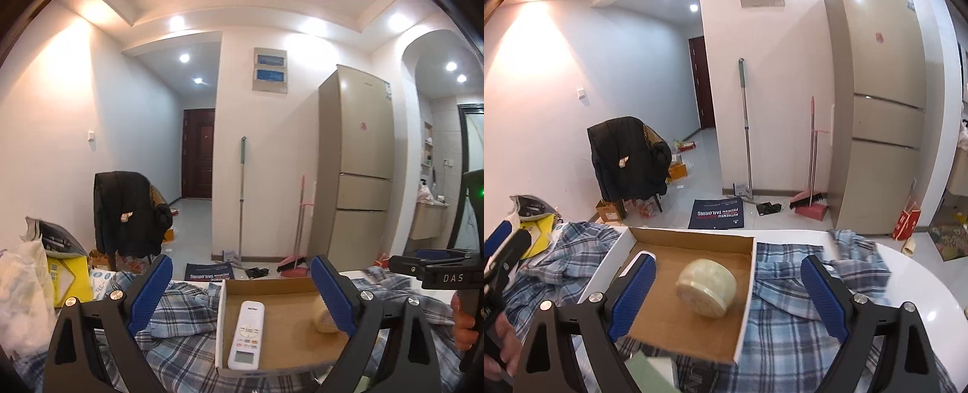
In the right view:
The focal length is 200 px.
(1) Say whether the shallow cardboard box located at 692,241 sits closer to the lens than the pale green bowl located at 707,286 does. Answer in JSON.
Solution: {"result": false}
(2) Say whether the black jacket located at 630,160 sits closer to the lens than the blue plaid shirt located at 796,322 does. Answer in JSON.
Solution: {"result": false}
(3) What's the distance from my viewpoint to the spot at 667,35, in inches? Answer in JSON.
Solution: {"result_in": 101.2}
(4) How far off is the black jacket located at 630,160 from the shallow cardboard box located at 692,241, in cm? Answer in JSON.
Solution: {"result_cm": 121.3}
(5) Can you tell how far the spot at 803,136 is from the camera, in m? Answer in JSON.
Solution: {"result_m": 1.414}
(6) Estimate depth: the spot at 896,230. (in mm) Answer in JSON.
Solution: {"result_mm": 1068}
